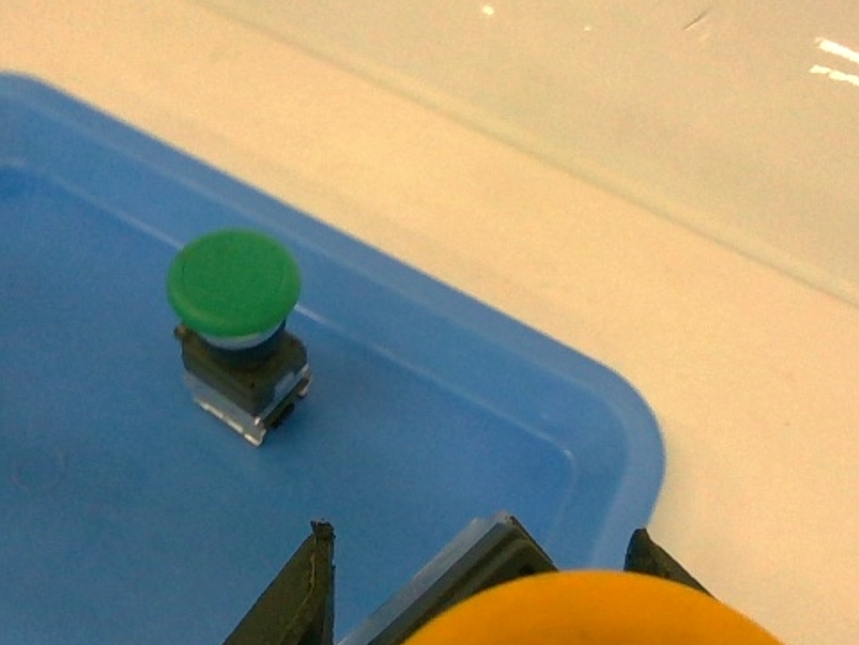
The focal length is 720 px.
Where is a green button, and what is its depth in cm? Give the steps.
Pixel: (234, 279)
Opposite edges: (168, 283), (299, 283)
Apparent span = 299 − 168 = 131 px
Actual span ≈ 3.6 cm
Depth = focal length × actual span / apparent span = 720 × 3.6 / 131 = 19.8 cm
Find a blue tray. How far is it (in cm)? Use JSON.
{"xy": [52, 535], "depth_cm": 23.7}
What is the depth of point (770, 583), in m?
0.265
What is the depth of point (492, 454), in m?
0.274
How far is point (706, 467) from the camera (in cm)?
28.6
